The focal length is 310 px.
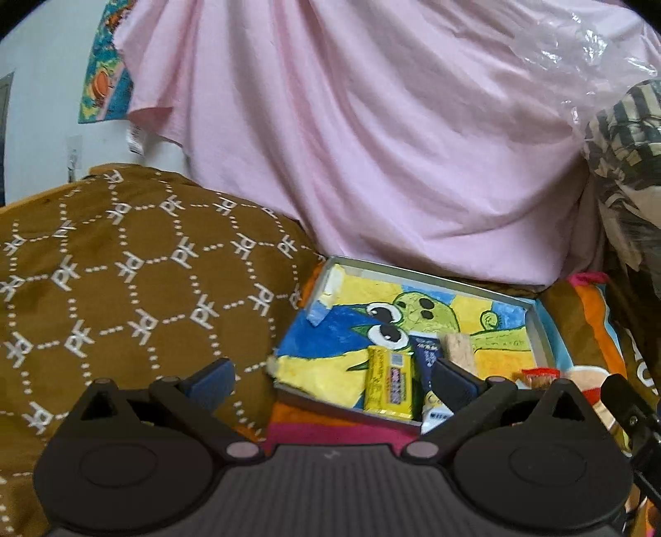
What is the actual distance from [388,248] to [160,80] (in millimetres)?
496

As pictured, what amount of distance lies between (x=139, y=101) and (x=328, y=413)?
55.8cm

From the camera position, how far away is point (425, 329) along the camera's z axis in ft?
1.372

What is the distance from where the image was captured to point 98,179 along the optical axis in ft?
1.044

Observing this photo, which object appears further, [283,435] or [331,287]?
[331,287]

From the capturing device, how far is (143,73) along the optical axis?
355mm

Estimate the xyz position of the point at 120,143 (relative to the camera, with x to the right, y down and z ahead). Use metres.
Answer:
(-0.462, -0.310, 0.491)

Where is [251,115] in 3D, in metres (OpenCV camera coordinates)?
(-0.127, -0.266, 0.410)

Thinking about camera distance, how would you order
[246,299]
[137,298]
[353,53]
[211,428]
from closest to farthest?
[211,428], [137,298], [246,299], [353,53]

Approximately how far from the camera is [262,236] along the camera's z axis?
0.397 m

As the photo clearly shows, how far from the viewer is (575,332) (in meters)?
0.357

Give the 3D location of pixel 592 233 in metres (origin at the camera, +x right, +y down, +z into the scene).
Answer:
(0.533, -0.109, 0.453)

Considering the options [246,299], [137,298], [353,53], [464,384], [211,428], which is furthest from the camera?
[353,53]

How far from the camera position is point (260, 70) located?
36.5 centimetres

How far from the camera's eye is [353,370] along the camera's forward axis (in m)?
0.355

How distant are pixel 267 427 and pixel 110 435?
281 mm

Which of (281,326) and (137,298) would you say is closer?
(137,298)

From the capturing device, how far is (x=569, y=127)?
1.285 feet

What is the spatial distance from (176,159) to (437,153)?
480 mm

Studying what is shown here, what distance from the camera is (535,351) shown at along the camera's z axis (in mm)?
388

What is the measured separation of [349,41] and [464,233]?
0.376 metres

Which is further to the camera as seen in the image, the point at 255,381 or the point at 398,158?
the point at 398,158

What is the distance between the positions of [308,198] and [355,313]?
185mm
